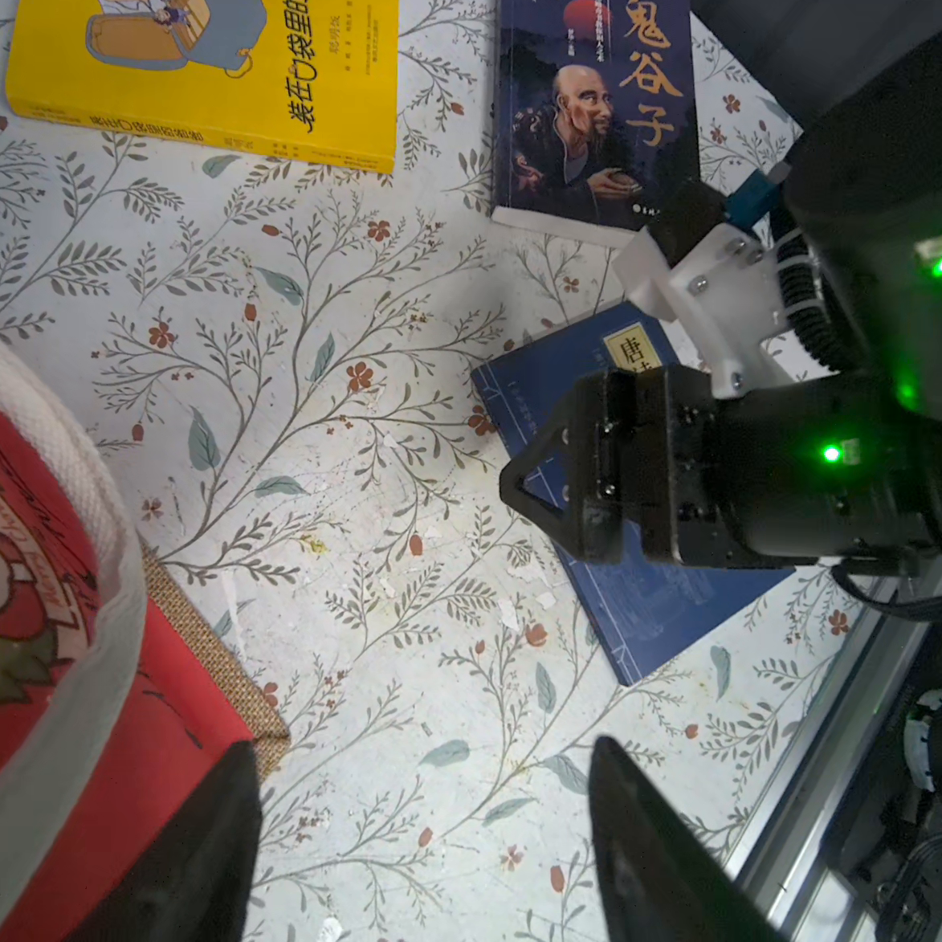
Prompt: Alignment to the yellow book at (234, 63), two components please: lateral and vertical. Measure in meters.
Response: left 0.108, then up 0.139

Prompt: How far past the fingertips, in the pointing direction, is the yellow book at (234, 63) (meters)? Number only.
Response: 0.320

Prompt: Do we move right or left to line up with the yellow label at (630, 348)?
Response: right

Prompt: Give the along-axis distance from the fingertip plane to the yellow label at (630, 348). Measure in meters. Number only.
Response: 0.265

Prompt: Left/right offset of the navy book at (593, 90) with respect to the end effector (meters)?
Response: right 0.121

Prompt: From the wrist camera's point of view, how high or low is the navy book at (593, 90) relative to the gripper's aim (meters)?
Response: up 0.133

